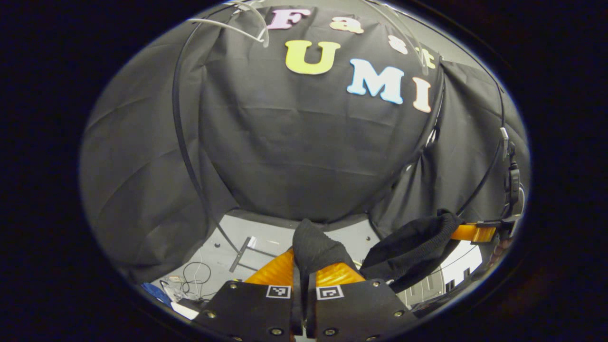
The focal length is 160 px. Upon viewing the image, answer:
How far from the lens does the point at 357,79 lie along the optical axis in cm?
65.1

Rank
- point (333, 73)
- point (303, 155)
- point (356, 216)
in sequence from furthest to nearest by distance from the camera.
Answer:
point (356, 216) > point (303, 155) > point (333, 73)

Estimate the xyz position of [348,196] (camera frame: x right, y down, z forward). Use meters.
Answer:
(0.341, 0.191, 1.102)

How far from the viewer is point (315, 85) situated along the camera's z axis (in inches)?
26.99

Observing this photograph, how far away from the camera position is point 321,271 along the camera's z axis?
0.084 metres

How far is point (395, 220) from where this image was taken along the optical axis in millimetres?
1054

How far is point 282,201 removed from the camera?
1143 millimetres

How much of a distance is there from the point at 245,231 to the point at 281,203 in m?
0.392

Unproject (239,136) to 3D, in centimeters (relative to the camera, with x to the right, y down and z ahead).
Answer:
(-39.6, -26.3, 85.0)

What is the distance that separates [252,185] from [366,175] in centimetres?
81.9

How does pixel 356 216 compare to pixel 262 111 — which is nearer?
pixel 262 111

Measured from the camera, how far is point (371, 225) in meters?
1.205

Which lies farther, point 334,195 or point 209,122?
point 334,195

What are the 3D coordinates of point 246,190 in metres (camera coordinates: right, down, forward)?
(-0.437, 0.144, 1.097)

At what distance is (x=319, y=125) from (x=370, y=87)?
411 millimetres

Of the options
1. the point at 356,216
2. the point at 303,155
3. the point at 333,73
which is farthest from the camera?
the point at 356,216

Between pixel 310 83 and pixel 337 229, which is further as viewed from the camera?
pixel 337 229

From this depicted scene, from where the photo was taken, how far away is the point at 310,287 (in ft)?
0.215

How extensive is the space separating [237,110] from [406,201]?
139.0cm

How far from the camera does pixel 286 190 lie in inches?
42.42

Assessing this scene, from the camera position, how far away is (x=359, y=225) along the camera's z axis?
4.002 ft

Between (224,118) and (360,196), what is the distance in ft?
3.724

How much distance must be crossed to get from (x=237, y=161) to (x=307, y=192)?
54.8 centimetres
